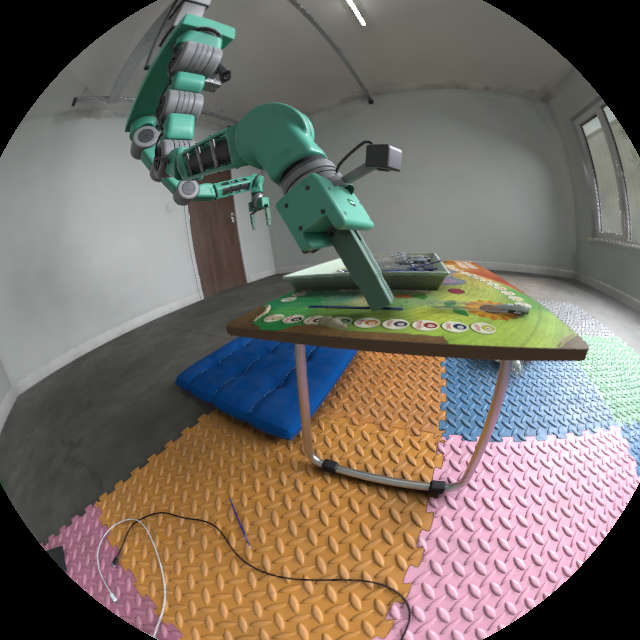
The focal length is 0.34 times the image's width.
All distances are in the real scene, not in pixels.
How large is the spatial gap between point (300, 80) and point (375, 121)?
3.746 feet

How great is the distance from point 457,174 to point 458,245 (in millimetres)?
927

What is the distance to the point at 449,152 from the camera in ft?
5.789

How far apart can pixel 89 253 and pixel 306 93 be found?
3118 mm

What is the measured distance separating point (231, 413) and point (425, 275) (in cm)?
51.8

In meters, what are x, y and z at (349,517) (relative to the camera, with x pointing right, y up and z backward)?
(0.048, -0.319, -0.244)

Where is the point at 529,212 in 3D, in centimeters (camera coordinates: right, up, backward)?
(260.5, 133.7, -153.3)

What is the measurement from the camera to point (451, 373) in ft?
1.789

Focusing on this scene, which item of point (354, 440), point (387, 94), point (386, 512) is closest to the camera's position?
point (386, 512)

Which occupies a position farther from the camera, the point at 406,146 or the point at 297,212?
the point at 406,146

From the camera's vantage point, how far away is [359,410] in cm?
48.8

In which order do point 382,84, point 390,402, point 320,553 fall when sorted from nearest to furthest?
point 320,553
point 390,402
point 382,84

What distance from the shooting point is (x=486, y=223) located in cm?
191.4

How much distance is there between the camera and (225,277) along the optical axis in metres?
2.707

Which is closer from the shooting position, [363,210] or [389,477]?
[363,210]

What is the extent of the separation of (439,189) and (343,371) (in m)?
2.666

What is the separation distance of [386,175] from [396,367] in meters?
2.667

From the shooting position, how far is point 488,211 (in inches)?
72.49

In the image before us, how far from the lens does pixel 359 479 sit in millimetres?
314

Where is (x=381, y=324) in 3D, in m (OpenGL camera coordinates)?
(0.057, -0.004, -0.195)

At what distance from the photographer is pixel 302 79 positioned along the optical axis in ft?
4.602

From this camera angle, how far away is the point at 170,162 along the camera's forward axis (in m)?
0.289

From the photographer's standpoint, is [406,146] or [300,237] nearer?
[300,237]
